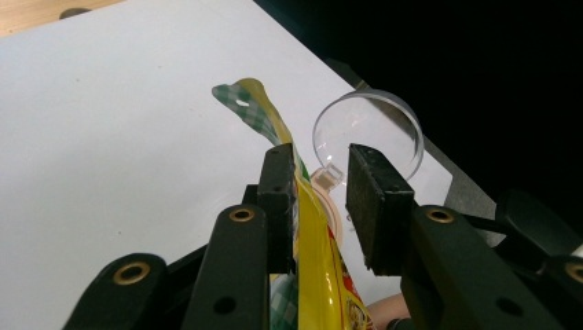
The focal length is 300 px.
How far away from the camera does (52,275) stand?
224mm

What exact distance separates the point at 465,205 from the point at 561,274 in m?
1.606

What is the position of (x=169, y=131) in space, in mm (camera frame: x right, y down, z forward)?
(-130, -36, 318)

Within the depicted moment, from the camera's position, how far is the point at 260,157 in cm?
34.8

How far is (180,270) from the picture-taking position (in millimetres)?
69

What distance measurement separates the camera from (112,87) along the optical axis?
12.37 inches

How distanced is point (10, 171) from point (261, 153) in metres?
0.225

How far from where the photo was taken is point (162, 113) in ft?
1.062

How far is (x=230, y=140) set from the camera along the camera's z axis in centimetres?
34.2

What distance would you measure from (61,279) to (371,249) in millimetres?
251

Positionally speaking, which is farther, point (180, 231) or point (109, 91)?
point (109, 91)

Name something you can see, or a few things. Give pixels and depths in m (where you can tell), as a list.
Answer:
- bag [312,234]
- beige container [323,180]: 0.245 m

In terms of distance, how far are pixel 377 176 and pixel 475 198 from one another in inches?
65.69

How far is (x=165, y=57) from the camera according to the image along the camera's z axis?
0.359 metres

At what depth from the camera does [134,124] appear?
1.001 ft

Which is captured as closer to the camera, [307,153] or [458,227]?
[458,227]

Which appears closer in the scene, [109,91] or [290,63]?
[109,91]

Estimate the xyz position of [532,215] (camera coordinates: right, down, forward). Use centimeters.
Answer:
(31.9, 6.6, 39.1)
